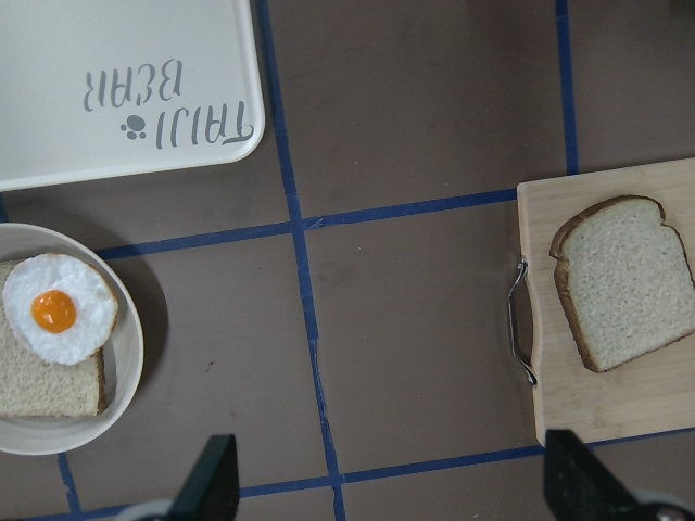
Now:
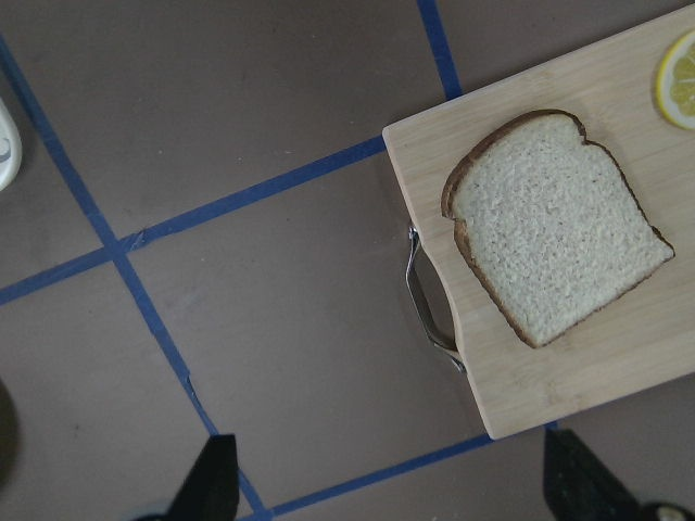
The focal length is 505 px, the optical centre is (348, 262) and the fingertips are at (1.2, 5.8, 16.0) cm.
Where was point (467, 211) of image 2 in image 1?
[571, 254]
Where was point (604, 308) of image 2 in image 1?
[654, 352]
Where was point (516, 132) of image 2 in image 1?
[617, 205]
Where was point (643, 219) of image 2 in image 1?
[693, 289]
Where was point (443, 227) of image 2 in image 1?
[548, 263]
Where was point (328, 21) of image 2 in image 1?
[500, 102]
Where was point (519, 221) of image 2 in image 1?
[606, 270]
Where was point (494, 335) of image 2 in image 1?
[565, 358]
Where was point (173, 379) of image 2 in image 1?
[303, 339]
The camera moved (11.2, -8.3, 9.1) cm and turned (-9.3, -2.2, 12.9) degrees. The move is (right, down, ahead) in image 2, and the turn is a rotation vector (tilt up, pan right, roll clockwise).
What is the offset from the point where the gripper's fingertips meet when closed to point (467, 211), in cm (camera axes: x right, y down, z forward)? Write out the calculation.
In image 1: (571, 254)
Lens distortion: small
Corrected for the turn = (571, 254) rotated by (9.3, 2.2, -12.9) degrees = (583, 116)
Disparity in x = 583 - 467 = 116 px
Pixels from centre = 583 - 348 = 235 px
Depth = (focal length * move right - pixels from centre * move ahead) / disparity = (505 * 11.2 - 235 * 9.1) / 116 = (5656 - 2138.5) / 116 = 3517.5 / 116 = 30.3 cm
Right of the camera = (x - centre x) * depth / focal length = (467 - 348) * 30.3 / 505 = 7.1 cm
Down from the camera = (y - centre y) * depth / focal length = (211 - 262) * 30.3 / 505 = -3.1 cm
Offset = (right, down, depth) - fingertips = (7.1, -3.1, 30.3) - (1.2, 5.8, 16.0) = (5.9, -8.9, 14.3) cm
If I closed now, would that point be between the fingertips? no
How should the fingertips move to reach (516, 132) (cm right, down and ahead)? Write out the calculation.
In image 1: (617, 205)
Lens distortion: small
Corrected for the turn = (617, 205) rotated by (9.3, 2.2, -12.9) degrees = (624, 52)
Disparity in x = 624 - 516 = 108 px
Pixels from centre = 624 - 348 = 276 px
Depth = (focal length * move right - pixels from centre * move ahead) / disparity = (505 * 11.2 - 276 * 9.1) / 108 = (5656 - 2511.6) / 108 = 3144.4 / 108 = 29.1 cm
Right of the camera = (x - centre x) * depth / focal length = (516 - 348) * 29.1 / 505 = 9.7 cm
Down from the camera = (y - centre y) * depth / focal length = (132 - 262) * 29.1 / 505 = -7.5 cm
Offset = (right, down, depth) - fingertips = (9.7, -7.5, 29.1) - (1.2, 5.8, 16.0) = (8.5, -13.3, 13.1) cm
If I closed now, would that point be between the fingertips? no
